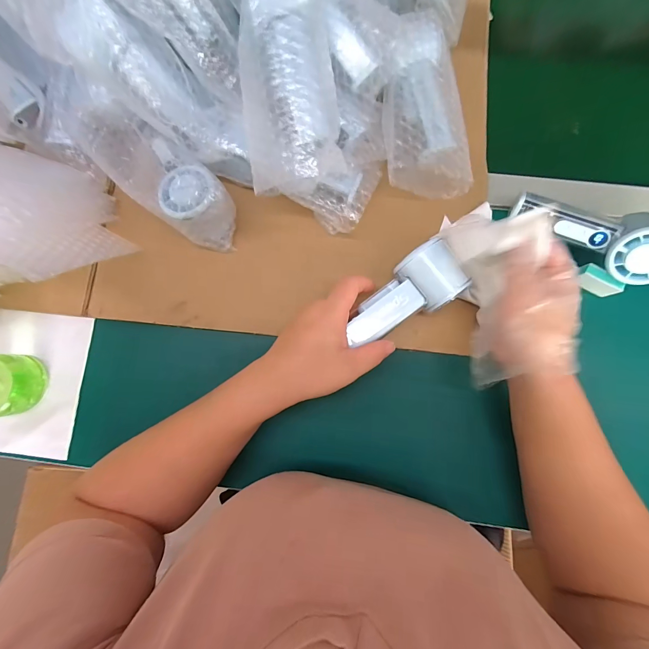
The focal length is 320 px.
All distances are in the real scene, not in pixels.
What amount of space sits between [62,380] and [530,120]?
1491 millimetres

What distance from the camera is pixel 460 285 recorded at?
1.005ft

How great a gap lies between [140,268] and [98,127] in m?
0.145

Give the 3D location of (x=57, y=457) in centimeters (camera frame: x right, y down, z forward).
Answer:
(-28.9, 14.4, 35.0)

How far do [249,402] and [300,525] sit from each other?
0.102 metres

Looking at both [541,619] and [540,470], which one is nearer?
[541,619]

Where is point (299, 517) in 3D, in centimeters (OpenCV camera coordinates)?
(-1.8, 13.6, 22.7)

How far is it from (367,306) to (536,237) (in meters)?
0.150

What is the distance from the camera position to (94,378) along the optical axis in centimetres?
37.0

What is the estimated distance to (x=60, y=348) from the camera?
1.209 ft

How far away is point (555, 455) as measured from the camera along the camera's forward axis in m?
0.280

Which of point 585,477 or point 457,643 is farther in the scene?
point 585,477

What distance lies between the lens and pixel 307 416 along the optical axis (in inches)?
14.85

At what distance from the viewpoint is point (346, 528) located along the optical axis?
227 millimetres

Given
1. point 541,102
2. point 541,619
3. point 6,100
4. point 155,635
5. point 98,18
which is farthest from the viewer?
point 541,102

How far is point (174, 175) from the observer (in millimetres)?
315

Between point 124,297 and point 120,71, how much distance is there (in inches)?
8.37

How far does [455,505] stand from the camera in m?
0.350

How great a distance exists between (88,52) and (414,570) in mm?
480

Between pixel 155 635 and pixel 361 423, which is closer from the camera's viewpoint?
pixel 155 635

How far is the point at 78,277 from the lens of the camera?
14.25 inches

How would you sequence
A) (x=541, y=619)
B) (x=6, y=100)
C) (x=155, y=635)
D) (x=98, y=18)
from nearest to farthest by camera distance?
(x=155, y=635)
(x=541, y=619)
(x=98, y=18)
(x=6, y=100)

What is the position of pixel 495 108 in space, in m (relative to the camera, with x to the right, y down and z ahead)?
(0.614, -0.776, 1.159)
